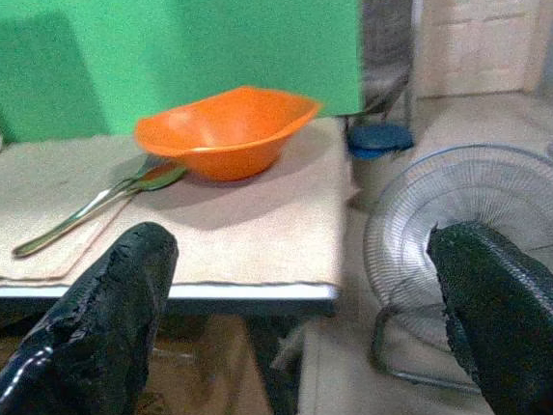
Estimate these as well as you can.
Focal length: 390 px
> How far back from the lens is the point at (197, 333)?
0.481 m
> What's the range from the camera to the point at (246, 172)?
0.383 m
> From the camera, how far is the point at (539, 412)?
0.063 m
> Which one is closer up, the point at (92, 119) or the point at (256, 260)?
the point at (256, 260)
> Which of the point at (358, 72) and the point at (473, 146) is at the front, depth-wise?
the point at (358, 72)
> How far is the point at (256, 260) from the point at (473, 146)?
0.627 m
